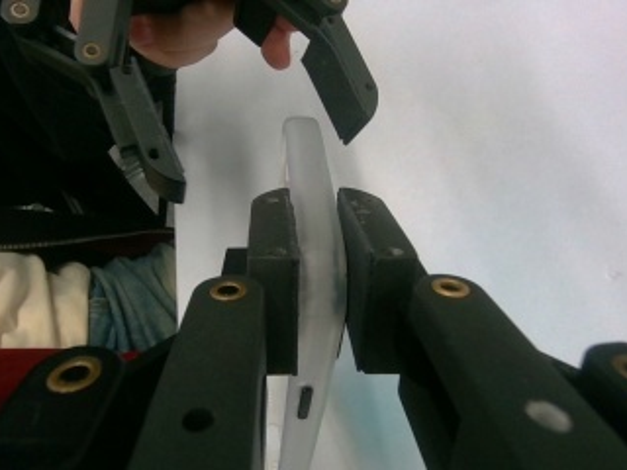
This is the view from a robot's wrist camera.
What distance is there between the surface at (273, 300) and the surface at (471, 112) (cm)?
Just about 22.8 cm.
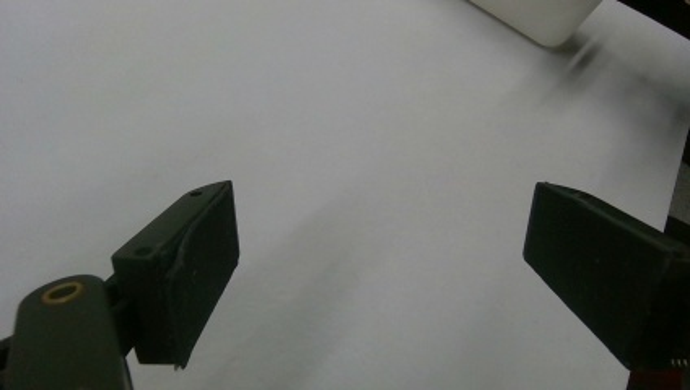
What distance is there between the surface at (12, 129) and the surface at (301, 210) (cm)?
Just about 15.2 cm.
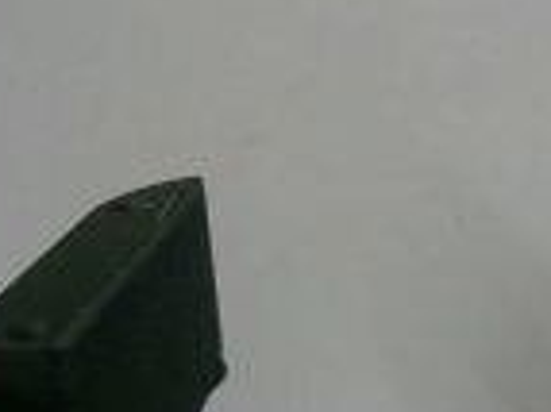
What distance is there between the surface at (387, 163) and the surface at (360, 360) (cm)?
Just about 4.8 cm.
